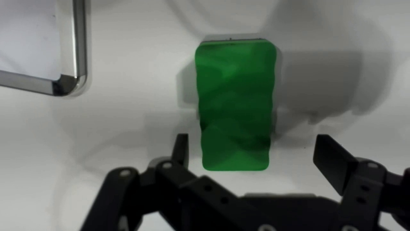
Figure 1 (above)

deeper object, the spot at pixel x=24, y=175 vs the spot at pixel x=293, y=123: The spot at pixel x=24, y=175.
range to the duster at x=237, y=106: 6.8 inches.
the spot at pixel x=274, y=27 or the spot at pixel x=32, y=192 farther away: The spot at pixel x=32, y=192.
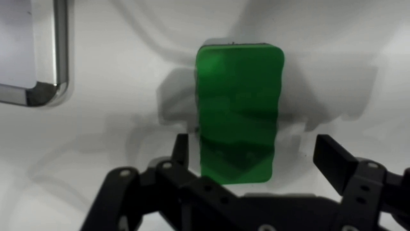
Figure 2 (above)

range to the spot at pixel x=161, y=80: 6.4 inches.
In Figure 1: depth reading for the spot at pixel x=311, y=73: 6.9 inches.
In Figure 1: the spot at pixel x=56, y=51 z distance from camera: 7.0 inches.
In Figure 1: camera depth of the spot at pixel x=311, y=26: 6.4 inches.
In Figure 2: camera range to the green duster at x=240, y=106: 6.2 inches.
